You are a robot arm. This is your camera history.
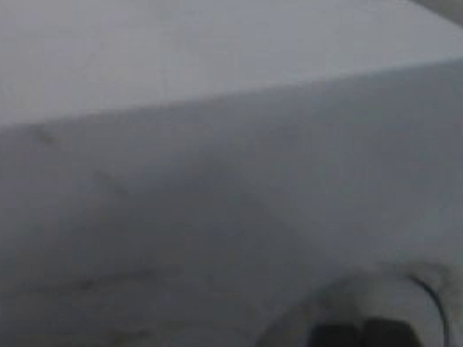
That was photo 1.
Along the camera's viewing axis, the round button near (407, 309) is 120 millimeters out.
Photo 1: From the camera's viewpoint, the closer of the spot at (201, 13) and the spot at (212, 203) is the spot at (212, 203).
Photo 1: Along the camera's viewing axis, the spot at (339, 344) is 108 millimeters out.
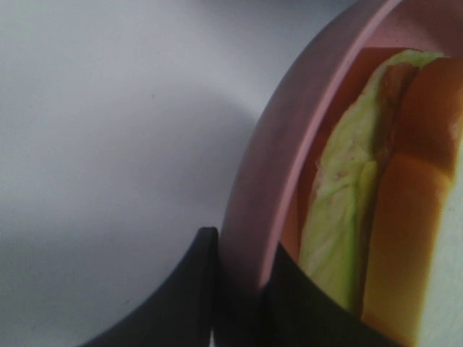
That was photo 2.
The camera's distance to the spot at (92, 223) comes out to 241 millimeters.
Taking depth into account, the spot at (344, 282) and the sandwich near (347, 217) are 21 millimeters apart.
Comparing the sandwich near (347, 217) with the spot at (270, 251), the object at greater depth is the sandwich near (347, 217).
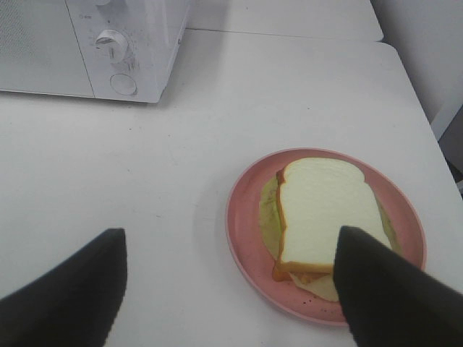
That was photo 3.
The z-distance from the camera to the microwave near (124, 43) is 445 millimeters.
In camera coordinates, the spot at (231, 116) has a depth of 534 millimeters.
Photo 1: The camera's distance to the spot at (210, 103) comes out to 99 millimeters.
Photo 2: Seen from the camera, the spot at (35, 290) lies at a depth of 225 millimeters.
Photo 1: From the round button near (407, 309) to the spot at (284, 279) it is 21 millimeters.
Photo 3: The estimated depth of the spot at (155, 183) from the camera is 443 millimeters.
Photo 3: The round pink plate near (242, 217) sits 404 millimeters from the camera.
